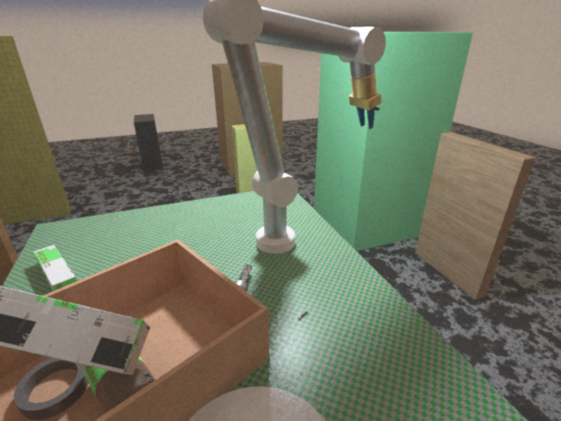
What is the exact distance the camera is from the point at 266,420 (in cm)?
50.1

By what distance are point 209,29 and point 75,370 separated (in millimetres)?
674

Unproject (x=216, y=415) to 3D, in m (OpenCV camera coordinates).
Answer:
(-0.098, 0.310, 0.503)

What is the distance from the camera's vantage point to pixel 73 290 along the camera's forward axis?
23.93 inches

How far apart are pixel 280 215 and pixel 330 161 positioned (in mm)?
1328

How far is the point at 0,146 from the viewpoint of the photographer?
2.164 metres

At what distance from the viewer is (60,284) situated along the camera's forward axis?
73.9 centimetres

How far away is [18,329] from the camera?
0.430 m

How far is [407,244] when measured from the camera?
6.944 ft

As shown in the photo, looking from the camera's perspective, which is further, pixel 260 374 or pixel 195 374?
pixel 260 374

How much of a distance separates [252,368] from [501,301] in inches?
62.61

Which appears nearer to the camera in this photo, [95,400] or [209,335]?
[95,400]

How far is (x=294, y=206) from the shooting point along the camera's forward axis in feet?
3.767

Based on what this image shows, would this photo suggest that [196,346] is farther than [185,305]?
No

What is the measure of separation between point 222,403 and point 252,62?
0.613m

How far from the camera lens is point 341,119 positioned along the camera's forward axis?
1.909 meters

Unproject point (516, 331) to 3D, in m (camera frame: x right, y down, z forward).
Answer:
(1.059, 0.540, 1.488)

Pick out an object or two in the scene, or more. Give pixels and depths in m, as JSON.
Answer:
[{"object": "box", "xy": [54, 267], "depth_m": 0.783}]
